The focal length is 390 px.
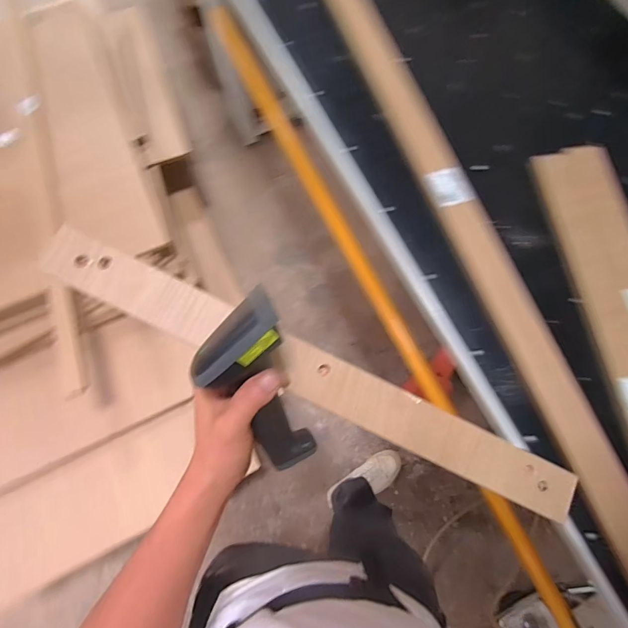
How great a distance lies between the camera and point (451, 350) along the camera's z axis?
0.553 m

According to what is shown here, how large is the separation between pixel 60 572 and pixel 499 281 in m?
1.389

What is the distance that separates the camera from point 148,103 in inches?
48.16

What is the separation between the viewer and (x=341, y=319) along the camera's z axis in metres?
1.386

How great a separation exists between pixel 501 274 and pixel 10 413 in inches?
51.30

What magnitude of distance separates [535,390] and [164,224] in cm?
102.1

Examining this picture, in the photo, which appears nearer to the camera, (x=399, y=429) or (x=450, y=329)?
(x=399, y=429)

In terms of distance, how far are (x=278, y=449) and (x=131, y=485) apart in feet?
3.279

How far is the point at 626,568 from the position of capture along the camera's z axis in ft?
1.475

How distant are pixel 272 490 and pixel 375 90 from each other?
46.53 inches

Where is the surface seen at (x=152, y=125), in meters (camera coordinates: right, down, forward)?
(-0.496, -0.578, 1.203)

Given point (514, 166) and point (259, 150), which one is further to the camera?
point (259, 150)

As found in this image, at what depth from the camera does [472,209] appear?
56.0cm

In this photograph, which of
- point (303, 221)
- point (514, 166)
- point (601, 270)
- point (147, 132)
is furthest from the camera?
point (303, 221)

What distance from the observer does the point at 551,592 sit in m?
0.621

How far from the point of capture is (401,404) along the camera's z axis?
1.258ft

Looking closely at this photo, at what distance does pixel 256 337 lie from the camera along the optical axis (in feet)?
0.976

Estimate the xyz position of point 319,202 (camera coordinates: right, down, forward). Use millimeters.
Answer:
(12, -229, 810)

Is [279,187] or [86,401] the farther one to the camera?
[279,187]

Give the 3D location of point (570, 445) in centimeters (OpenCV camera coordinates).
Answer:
(31.2, 16.0, 47.7)

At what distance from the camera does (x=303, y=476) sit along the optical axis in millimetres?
1291

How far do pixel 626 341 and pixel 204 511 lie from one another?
21.64 inches

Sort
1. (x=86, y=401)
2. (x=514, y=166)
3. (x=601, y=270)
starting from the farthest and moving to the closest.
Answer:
1. (x=86, y=401)
2. (x=514, y=166)
3. (x=601, y=270)
